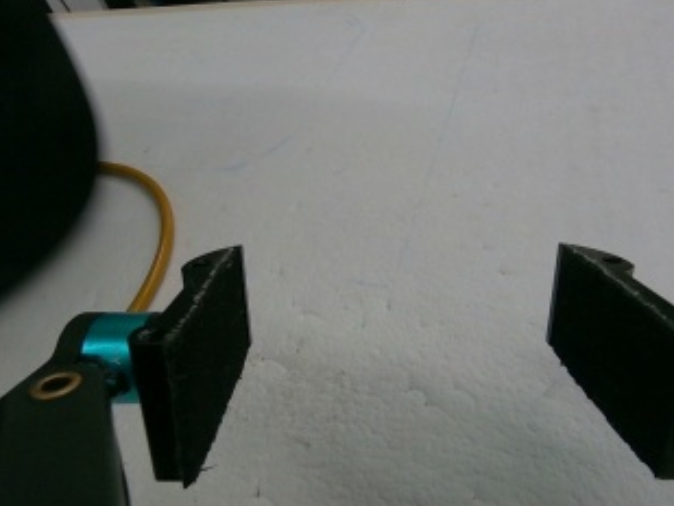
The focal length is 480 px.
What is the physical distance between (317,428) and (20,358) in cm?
11.4

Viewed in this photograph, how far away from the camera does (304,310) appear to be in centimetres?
15.8

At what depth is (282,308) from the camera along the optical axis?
0.527 feet

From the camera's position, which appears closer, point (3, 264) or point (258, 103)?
point (3, 264)

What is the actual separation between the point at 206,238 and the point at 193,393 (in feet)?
0.416

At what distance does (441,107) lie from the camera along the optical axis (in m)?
0.227

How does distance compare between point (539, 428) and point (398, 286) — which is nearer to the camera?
point (539, 428)

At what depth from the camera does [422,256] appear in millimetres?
164

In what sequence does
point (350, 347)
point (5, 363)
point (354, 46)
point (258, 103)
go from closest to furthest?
point (350, 347) → point (5, 363) → point (258, 103) → point (354, 46)

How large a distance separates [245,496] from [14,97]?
0.167m

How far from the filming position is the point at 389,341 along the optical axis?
0.143m

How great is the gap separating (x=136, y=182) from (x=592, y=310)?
21.0 centimetres

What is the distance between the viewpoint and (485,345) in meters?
0.136

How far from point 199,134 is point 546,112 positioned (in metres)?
0.172

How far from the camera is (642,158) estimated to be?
17.7cm

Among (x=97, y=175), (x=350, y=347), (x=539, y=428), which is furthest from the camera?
(x=97, y=175)

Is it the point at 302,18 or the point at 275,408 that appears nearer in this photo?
the point at 275,408

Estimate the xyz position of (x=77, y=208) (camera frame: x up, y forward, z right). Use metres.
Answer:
(0.020, 0.215, -0.116)

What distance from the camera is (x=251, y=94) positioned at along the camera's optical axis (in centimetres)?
27.3

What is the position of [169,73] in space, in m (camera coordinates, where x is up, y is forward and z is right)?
(0.119, 0.316, -0.111)

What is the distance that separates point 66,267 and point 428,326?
151mm

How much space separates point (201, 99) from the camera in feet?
0.920

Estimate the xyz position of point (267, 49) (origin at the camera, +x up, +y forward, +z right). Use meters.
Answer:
(0.136, 0.316, -0.046)
